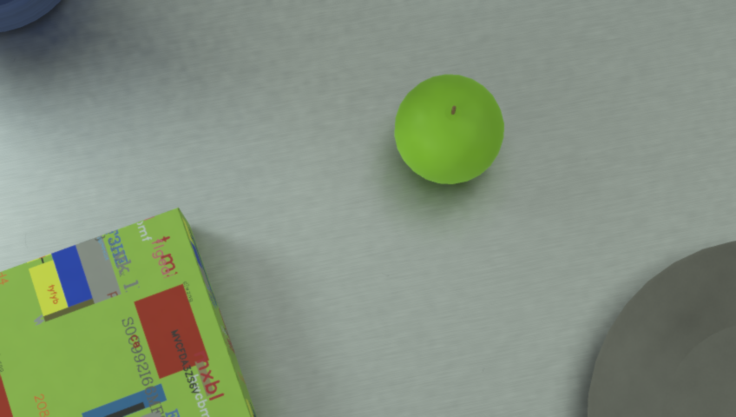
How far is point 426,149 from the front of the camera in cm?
72.4

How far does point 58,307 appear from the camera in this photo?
705 millimetres

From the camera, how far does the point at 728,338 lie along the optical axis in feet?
2.456

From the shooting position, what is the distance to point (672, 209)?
77.4 cm

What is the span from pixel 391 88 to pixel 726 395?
306 mm

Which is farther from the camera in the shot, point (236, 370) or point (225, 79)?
point (225, 79)

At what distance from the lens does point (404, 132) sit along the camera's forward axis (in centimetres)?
73.4

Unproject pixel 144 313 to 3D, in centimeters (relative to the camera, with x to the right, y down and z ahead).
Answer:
(-14.0, 6.5, 70.5)

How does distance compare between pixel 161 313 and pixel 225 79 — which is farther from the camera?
pixel 225 79

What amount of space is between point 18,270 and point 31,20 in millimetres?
195

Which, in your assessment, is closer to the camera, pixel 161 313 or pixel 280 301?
pixel 161 313

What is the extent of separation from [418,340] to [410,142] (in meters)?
0.132

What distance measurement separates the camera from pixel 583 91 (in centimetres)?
79.5

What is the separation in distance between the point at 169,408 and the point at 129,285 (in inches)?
3.21

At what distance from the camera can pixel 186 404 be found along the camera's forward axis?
0.691m

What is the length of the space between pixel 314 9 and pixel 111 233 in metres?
0.222

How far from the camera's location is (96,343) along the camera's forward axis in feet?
2.296

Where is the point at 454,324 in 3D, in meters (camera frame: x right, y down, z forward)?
(0.058, 0.077, 0.754)

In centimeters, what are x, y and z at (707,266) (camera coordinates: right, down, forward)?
(22.4, 3.8, 74.4)

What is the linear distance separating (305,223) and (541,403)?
7.79 inches

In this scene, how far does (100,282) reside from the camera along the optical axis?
2.327ft
